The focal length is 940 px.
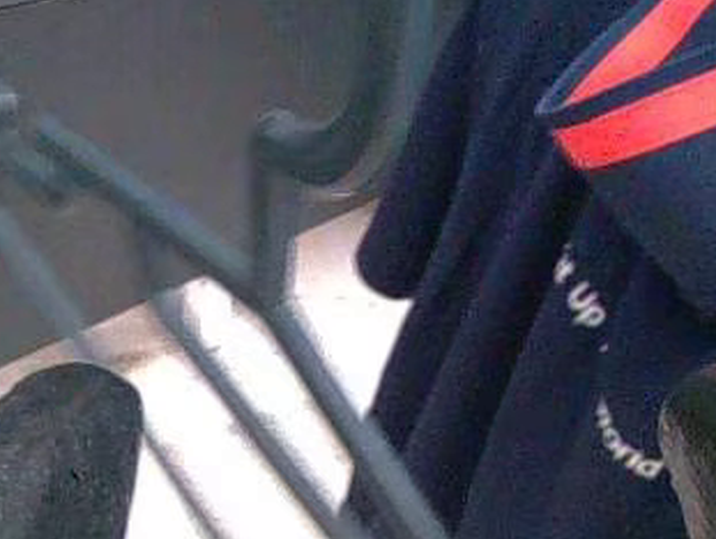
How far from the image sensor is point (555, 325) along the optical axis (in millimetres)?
325

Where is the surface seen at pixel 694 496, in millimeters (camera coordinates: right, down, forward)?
(34, 23, 93)

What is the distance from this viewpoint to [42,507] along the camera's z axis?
6.9cm

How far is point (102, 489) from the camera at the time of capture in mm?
84

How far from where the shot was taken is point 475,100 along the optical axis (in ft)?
1.278

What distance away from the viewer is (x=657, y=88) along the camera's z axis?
0.244 metres

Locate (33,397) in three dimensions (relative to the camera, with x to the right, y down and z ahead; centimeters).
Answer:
(-3.0, 1.2, 8.4)

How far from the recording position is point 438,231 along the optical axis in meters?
0.417

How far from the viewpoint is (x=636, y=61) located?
26.3cm

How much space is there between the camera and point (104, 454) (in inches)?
3.39

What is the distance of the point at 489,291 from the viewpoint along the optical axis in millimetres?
371

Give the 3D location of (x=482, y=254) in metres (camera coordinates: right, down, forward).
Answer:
(0.052, -0.006, 0.393)
